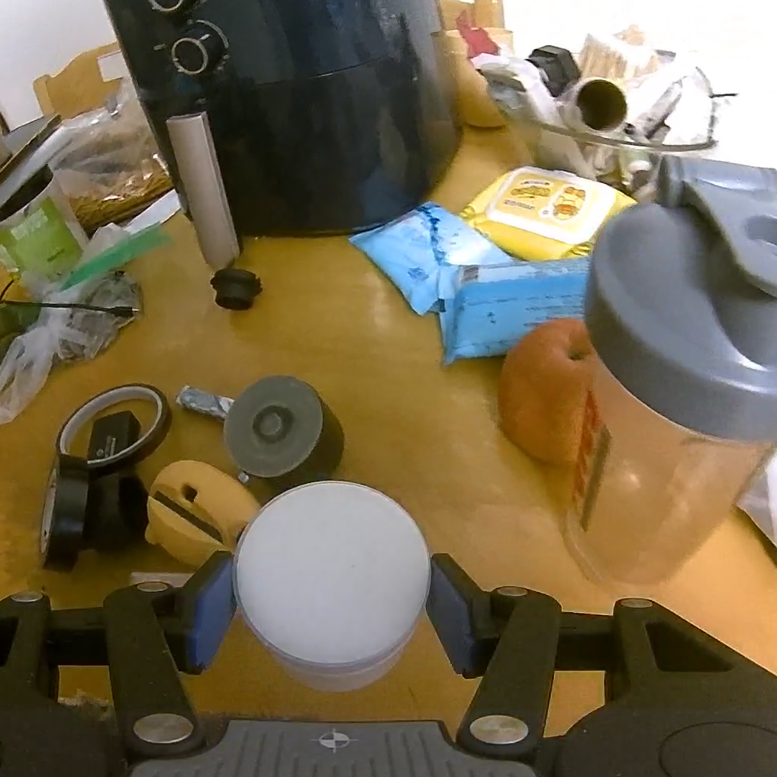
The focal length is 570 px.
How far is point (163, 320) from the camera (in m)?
0.454
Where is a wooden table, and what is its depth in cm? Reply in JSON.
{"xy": [417, 372], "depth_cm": 36.4}
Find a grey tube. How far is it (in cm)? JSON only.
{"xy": [207, 188], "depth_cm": 38.3}
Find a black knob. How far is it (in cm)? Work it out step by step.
Position in the image: (234, 289)
Endpoints: (213, 289), (261, 289)
Size in the image = 261 − 213 = 48 px
Actual size ≈ 3.7 cm
Depth = focal length × actual size / size in the image = 570 × 3.7 / 48 = 43.9 cm
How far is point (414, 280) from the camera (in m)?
0.391
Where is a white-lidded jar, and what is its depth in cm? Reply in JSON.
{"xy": [333, 570], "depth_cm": 12.4}
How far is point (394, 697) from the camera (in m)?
0.249
